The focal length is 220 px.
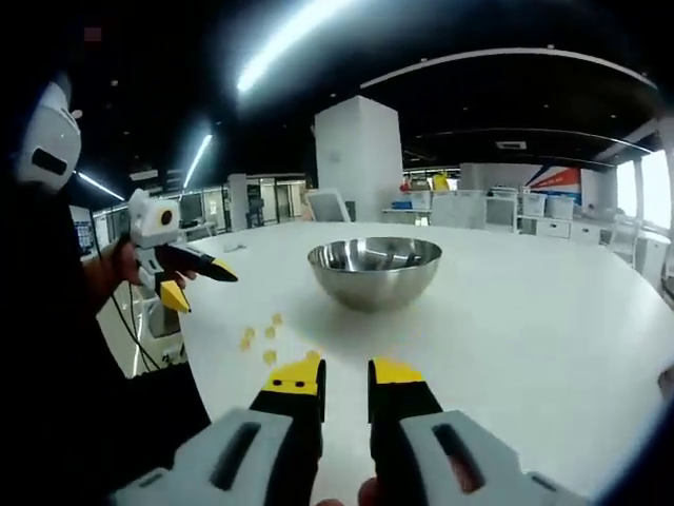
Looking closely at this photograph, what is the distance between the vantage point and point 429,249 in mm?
338

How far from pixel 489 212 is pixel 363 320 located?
2257mm

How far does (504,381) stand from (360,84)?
372.7cm

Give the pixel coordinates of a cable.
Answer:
(129,329)

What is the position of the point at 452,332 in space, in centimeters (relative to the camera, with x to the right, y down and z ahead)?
(13.3, 10.0, 24.8)

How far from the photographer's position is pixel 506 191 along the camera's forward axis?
1801 millimetres

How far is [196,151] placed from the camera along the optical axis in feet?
13.273

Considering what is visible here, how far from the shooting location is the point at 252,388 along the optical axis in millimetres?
177

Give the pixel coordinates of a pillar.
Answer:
[358, 158]

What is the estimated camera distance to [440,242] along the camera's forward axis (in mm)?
755

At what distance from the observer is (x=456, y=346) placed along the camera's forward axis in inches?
8.66

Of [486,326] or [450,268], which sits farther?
[450,268]

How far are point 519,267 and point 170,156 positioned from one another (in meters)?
6.372

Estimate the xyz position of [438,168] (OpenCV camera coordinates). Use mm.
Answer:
(2860, -2706, 6238)

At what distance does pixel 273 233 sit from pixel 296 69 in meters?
2.459

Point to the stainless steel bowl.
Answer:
[375,269]

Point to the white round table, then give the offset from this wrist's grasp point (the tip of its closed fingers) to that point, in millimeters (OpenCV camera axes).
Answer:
(527, 337), offset (215, 51, 70)

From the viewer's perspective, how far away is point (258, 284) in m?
0.476

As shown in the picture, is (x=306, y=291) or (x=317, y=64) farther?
(x=317, y=64)

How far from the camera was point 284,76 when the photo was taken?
7.418ft

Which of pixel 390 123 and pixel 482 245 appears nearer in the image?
pixel 482 245
